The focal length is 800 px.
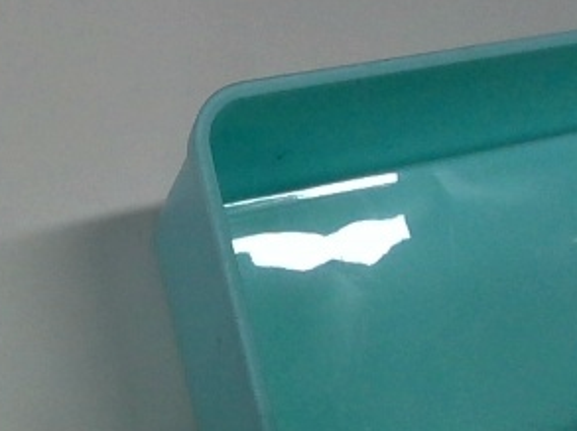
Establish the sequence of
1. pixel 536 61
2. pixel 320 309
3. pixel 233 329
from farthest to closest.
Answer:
1. pixel 320 309
2. pixel 536 61
3. pixel 233 329

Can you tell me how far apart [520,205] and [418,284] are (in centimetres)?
6.0

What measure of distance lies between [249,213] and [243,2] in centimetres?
8.8

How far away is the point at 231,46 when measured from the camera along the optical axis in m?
0.31

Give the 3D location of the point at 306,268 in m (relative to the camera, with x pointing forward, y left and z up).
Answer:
(0.295, -0.006, -0.019)

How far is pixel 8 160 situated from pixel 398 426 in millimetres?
167

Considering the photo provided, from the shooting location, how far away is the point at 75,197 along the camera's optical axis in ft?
0.90

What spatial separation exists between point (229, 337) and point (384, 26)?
0.19 meters

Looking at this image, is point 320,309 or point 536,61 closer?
point 536,61

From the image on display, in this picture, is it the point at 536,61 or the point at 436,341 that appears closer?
the point at 536,61

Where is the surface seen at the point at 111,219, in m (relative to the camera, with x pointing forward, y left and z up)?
(0.277, 0.063, -0.002)

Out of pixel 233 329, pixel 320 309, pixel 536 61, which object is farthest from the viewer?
pixel 320 309

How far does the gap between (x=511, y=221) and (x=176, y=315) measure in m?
0.14

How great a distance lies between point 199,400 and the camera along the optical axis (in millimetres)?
256

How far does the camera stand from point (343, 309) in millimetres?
297

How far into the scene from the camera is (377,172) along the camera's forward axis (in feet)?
1.03

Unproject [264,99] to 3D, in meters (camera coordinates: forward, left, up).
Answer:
(0.197, 0.006, 0.029)

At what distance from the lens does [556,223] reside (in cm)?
34.0

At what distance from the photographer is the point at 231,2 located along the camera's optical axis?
31.4 cm

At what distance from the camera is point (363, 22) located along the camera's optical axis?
0.33m

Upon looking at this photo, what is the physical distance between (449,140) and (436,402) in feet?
0.31

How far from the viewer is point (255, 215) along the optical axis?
293 millimetres
